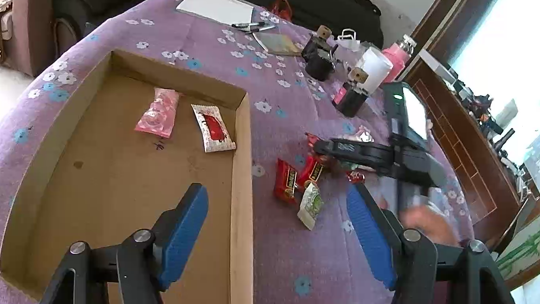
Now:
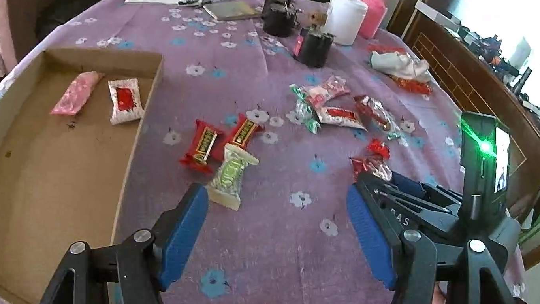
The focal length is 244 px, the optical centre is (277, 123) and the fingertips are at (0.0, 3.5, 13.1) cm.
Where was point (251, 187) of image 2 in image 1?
[320, 216]
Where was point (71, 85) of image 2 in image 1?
[156, 102]
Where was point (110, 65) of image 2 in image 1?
[189, 87]
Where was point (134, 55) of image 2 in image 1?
[220, 84]
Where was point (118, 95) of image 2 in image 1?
[208, 123]
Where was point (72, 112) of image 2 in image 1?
[164, 134]
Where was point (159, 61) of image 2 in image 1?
[243, 96]
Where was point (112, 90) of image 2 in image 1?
[199, 116]
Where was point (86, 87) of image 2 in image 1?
[172, 108]
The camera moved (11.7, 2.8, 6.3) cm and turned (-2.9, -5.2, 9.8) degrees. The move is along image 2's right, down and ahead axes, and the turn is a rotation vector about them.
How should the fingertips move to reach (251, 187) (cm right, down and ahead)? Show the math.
In image 1: (320, 216)
Lens distortion: small
With the camera's turn undone = (320, 216) rotated by (2.9, 5.2, -9.8) degrees = (357, 194)
Disparity in x = 357 - 251 = 106 px
Pixels from centre = 357 - 277 = 80 px
Depth = (focal length * move right - pixels from centre * move ahead) / disparity = (244 * 11.7 - 80 * 6.3) / 106 = (2854.8 - 504) / 106 = 2350.8 / 106 = 22.2 cm
Right of the camera: about -2.4 cm
Down from the camera: about 6.0 cm
Offset = (right, down, depth) - fingertips = (-2.4, 6.0, 22.2) - (0.0, 3.5, 13.1) = (-2.4, 2.5, 9.1) cm
Would closing now pinch that exact spot? no
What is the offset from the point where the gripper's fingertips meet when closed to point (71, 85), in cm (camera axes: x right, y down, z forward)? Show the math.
In image 1: (156, 102)
Lens distortion: too large to triangulate
Depth by eye: about 20.1 cm
Right of the camera: about -23.5 cm
Down from the camera: about -4.3 cm
Offset = (right, down, depth) - fingertips = (-23.5, -4.3, 20.1) - (0.0, 3.5, 13.1) = (-23.5, -7.8, 7.0) cm
Would closing now pinch that exact spot? no
